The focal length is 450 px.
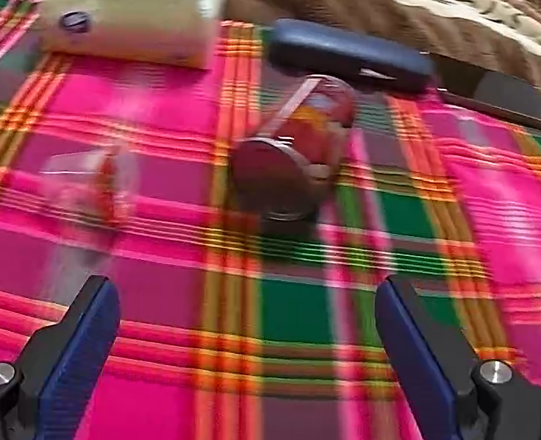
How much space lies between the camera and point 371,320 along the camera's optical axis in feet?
0.72

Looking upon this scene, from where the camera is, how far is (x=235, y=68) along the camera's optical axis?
13.50 inches

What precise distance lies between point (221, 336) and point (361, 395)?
6.8 centimetres

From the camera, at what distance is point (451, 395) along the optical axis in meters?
0.08

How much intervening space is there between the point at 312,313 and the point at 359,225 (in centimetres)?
6.8

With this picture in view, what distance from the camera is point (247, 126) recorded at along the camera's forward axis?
297 millimetres

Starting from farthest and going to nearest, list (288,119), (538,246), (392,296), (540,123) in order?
(540,123), (538,246), (288,119), (392,296)

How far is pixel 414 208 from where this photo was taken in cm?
27.9

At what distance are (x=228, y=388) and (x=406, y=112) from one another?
26.2 cm

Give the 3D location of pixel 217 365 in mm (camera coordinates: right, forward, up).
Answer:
(-22, 188, -63)

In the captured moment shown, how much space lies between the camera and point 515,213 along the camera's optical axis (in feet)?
0.98

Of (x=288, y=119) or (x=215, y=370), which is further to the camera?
(x=288, y=119)

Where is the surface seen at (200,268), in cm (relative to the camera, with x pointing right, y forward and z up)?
(-3.4, 21.8, -2.4)

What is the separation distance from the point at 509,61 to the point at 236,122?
1.758 feet

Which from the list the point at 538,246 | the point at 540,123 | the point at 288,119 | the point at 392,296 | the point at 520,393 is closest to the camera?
the point at 520,393

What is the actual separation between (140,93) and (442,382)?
0.28 m

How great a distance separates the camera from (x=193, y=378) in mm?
181

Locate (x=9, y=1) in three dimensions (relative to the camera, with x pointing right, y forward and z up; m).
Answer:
(-0.251, 0.344, 0.203)

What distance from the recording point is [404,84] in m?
0.36

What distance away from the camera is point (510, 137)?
1.203 ft

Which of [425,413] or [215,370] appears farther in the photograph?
[215,370]

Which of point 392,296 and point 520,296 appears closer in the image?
point 392,296

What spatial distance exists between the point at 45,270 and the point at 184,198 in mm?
86
